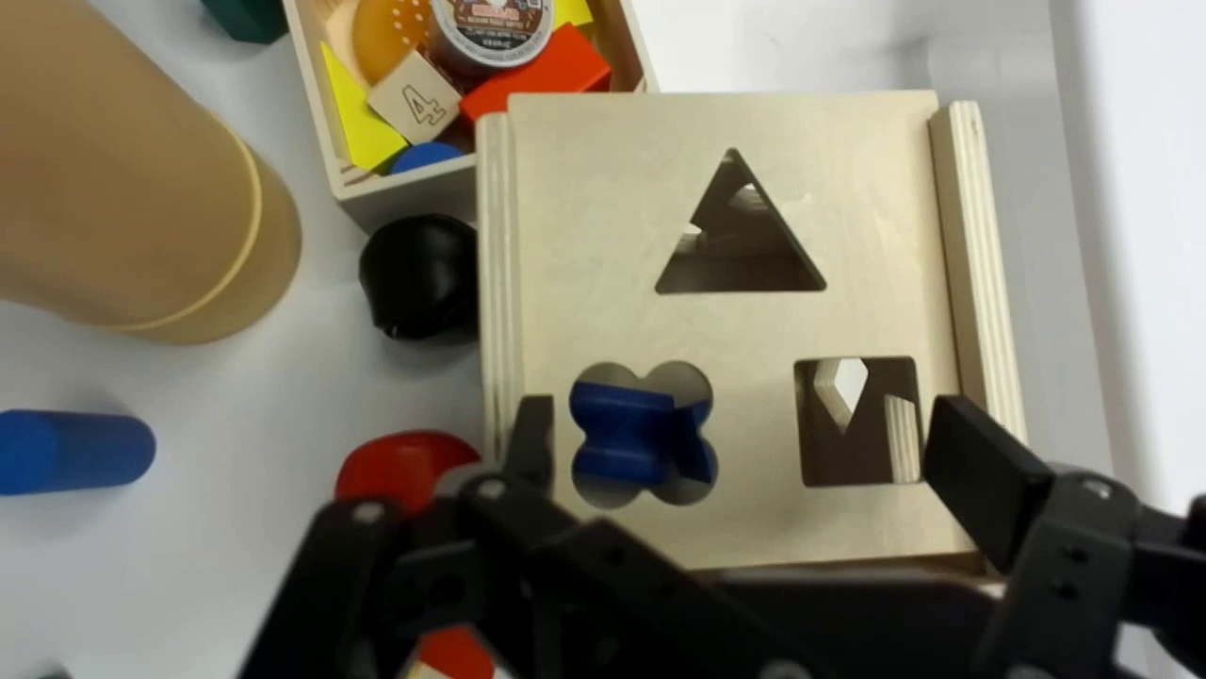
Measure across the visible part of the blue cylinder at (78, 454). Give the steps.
Actual size ≈ 2.8 cm
Edges: (78, 412), (78, 489)
Apparent size = 489 - 412 = 77 px
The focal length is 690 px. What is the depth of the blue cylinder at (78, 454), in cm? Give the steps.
Depth = focal length * actual size / apparent size = 690 * 2.8 / 77 = 25.1 cm
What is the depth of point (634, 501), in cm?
17.4
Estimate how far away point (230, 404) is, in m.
0.30
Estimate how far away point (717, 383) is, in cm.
17.9
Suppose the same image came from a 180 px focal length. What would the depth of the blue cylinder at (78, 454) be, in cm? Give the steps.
Depth = focal length * actual size / apparent size = 180 * 2.8 / 77 = 6.5 cm
